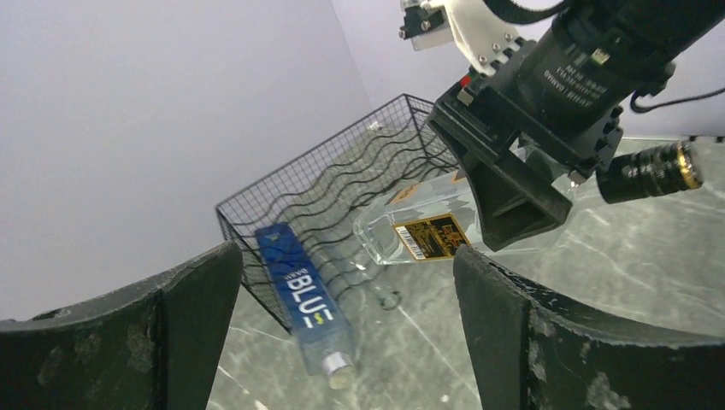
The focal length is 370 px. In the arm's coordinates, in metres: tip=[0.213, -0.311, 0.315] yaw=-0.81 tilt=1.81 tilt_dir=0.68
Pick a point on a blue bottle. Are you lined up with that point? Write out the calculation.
Blue bottle: pixel (308, 299)
Where the gripper would land, going straight down: below the image
Offset right in the image: about -0.146 m
Offset up in the image: about 0.187 m
Image right, in the arm's axes = (cos(yaw), sin(yaw)) = (cos(-0.81), sin(-0.81)) = (0.689, -0.724)
Image up, in the arm's axes = (-sin(yaw), cos(yaw)) = (0.724, 0.689)
Move = offset right * image right + offset up * image up = -0.146 * (0.689, -0.724) + 0.187 * (0.724, 0.689) = (0.035, 0.235) m
New position = tip + move = (0.213, -0.311) + (0.035, 0.235) = (0.248, -0.076) m
Distance to move = sqrt(0.035^2 + 0.235^2) = 0.238 m
Lined up (within 0.02 m)? 0.238 >= 0.02, so no
